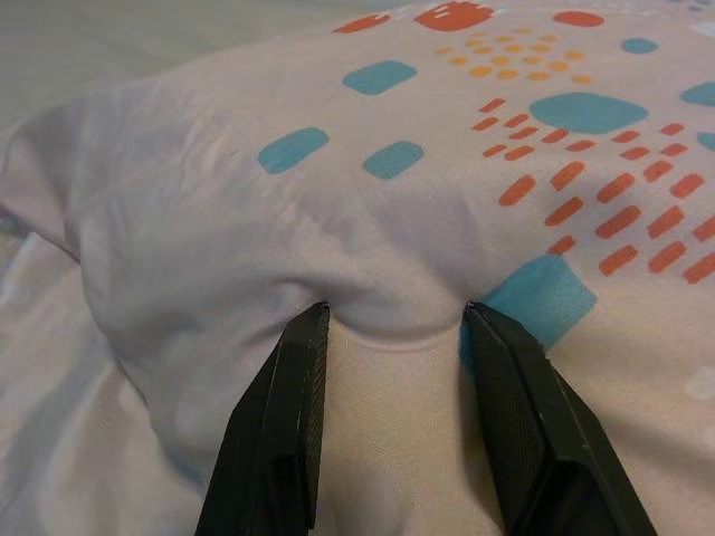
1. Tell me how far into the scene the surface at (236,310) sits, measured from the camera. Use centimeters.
around 11.7 cm
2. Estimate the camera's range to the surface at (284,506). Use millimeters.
around 70 mm
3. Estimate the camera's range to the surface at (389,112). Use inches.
around 5.2 in
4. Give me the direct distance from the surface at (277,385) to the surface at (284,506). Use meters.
around 0.018 m
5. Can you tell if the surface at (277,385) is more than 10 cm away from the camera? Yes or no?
no
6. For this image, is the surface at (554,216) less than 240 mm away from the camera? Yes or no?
yes
